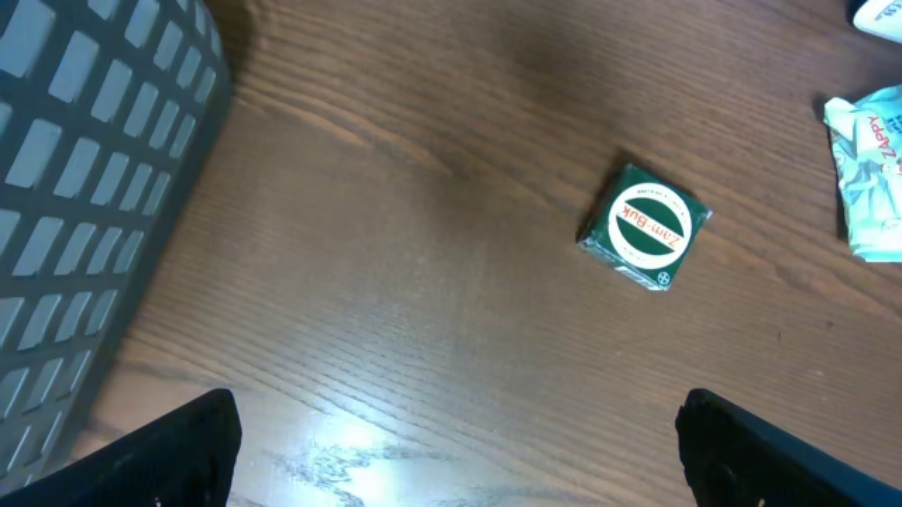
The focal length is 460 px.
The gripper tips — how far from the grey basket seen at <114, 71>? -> 205 mm
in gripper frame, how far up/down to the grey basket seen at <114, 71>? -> Up: 58 mm
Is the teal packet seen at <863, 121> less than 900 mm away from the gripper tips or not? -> Yes
